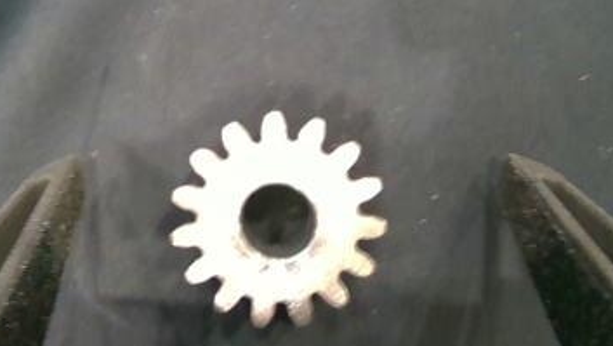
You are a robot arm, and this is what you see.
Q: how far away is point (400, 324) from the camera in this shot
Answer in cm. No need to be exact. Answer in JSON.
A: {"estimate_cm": 14}
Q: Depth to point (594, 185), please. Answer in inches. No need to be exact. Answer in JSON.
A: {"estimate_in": 5}
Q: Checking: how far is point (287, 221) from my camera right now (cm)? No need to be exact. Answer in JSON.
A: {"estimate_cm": 13}
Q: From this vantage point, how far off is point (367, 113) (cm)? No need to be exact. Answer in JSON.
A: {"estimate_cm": 13}
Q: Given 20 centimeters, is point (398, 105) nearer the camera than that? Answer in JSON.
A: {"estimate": true}
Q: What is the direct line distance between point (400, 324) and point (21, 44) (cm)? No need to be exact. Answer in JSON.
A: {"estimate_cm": 11}
